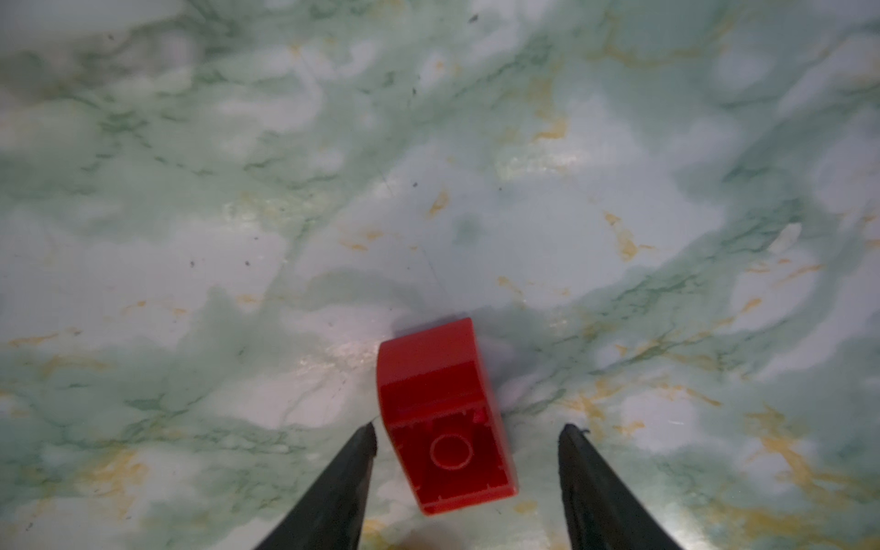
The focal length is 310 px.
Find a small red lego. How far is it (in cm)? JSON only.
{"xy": [441, 419], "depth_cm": 9.3}
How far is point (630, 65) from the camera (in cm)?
8.5
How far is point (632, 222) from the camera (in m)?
0.097
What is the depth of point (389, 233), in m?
0.098
